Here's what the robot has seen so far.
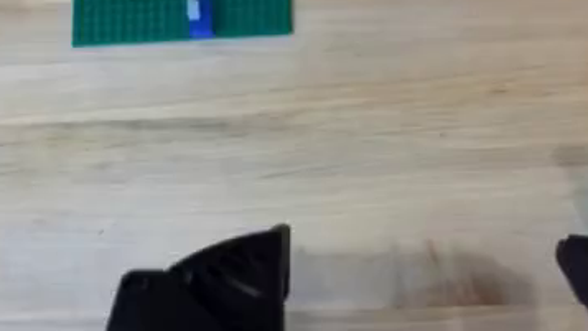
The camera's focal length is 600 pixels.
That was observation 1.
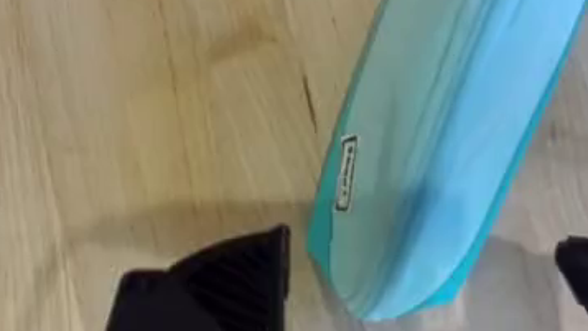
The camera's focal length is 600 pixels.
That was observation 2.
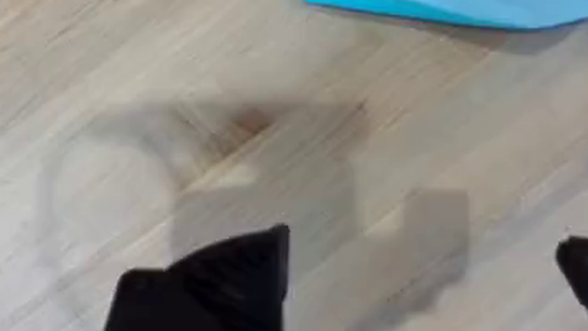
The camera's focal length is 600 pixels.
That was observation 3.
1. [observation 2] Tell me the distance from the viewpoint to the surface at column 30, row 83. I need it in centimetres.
32.2 centimeters
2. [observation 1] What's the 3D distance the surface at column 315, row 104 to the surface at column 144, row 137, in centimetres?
12.4 centimeters
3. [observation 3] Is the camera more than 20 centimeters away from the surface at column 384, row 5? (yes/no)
yes
